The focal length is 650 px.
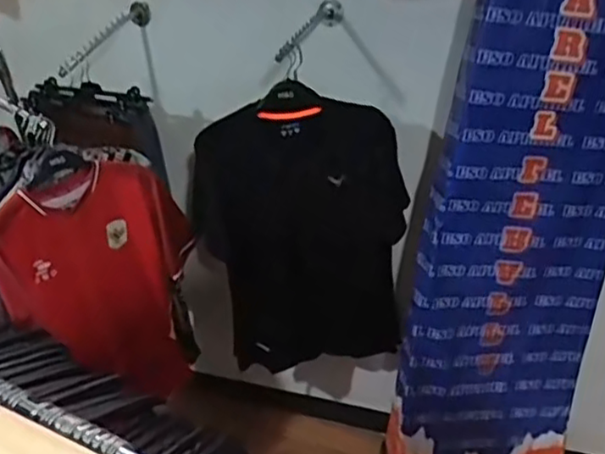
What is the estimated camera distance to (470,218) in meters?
1.312

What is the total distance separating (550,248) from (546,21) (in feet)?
1.538

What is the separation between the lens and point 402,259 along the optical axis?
5.172ft

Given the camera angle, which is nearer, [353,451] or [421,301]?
[421,301]

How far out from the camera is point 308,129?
4.523 ft

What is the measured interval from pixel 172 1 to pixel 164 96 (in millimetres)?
284

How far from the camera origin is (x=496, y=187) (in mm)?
1287

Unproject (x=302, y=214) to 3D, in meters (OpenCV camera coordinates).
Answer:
(-0.001, -0.028, 1.475)

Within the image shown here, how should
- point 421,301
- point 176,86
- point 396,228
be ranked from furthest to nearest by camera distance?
point 176,86 > point 396,228 > point 421,301

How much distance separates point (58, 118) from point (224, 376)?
862 millimetres

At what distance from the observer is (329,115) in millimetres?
1378

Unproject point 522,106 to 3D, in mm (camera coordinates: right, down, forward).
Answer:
(414, -227, 1220)

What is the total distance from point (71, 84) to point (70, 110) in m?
0.064

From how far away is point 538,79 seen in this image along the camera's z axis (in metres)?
1.183

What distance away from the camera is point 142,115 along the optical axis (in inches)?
63.10

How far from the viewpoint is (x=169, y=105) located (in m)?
1.868

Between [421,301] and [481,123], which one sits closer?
[481,123]

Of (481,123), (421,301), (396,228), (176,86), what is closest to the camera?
(481,123)

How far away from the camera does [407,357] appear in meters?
1.426

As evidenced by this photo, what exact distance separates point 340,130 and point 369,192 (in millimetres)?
166

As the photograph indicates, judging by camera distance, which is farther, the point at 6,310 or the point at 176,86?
the point at 176,86

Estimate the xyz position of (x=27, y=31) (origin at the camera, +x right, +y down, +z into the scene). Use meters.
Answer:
(-0.745, -0.529, 1.756)

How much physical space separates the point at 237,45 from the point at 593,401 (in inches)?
51.28
